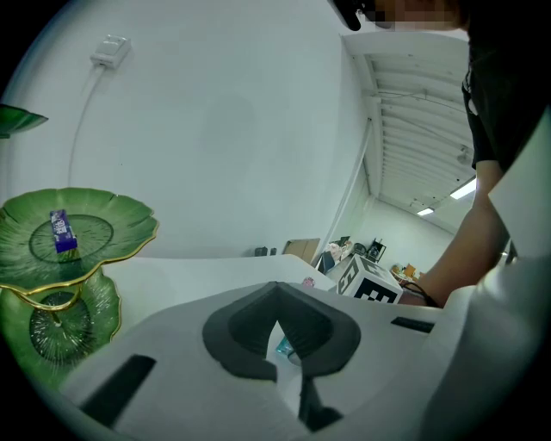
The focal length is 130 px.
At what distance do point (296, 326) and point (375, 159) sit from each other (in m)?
3.081

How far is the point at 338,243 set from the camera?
3.159 m

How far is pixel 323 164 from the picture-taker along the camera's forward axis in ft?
2.833

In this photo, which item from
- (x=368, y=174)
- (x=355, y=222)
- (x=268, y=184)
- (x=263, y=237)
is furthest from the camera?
(x=355, y=222)

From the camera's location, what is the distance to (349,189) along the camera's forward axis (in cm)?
144.1

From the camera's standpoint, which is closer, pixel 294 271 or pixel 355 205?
pixel 294 271

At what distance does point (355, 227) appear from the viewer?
13.615 feet

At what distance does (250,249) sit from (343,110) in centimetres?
123.1

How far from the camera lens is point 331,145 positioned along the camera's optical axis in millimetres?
845

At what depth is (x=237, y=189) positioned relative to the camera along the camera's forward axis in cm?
49.9

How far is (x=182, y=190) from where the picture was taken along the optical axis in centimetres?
36.2

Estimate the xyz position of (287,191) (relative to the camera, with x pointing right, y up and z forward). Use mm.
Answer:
(72, 150, 714)

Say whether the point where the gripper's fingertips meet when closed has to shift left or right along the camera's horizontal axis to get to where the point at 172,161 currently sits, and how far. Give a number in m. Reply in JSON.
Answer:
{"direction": "left", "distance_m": 0.310}

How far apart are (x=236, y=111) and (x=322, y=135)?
0.596m

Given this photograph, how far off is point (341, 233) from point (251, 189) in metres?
2.856

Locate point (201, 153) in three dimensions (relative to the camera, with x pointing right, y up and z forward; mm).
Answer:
(-233, 206, 358)

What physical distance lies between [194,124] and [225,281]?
46.1 cm

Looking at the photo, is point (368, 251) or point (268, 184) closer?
point (268, 184)

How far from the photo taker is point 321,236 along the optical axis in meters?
1.419

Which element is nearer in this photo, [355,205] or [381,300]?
[381,300]

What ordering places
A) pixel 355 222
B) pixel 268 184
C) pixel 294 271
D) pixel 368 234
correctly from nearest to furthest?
pixel 294 271 < pixel 268 184 < pixel 355 222 < pixel 368 234

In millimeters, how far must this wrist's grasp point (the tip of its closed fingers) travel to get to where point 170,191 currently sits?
423

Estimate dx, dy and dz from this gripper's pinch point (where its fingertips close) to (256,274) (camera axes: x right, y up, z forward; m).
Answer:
(-0.067, -0.121, 0.276)

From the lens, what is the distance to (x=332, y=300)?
2.62 inches

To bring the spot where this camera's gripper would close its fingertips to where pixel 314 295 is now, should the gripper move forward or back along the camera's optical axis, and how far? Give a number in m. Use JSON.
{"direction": "back", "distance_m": 0.036}

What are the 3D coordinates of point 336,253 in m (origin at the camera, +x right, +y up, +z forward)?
(1.417, -0.818, 2.803)

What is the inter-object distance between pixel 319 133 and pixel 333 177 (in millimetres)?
460
